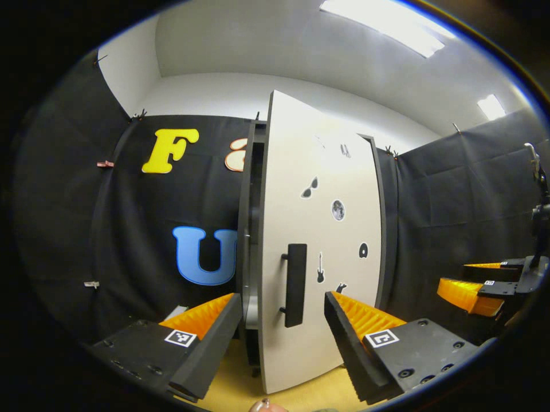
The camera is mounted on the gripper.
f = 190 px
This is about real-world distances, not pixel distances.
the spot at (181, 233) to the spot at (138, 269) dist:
33.6 centimetres
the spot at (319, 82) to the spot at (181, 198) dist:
176.4 centimetres
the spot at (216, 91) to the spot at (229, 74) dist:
41.2 centimetres
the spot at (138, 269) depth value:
68.9 centimetres
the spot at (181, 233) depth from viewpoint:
81.1 centimetres
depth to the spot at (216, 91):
113.8 centimetres
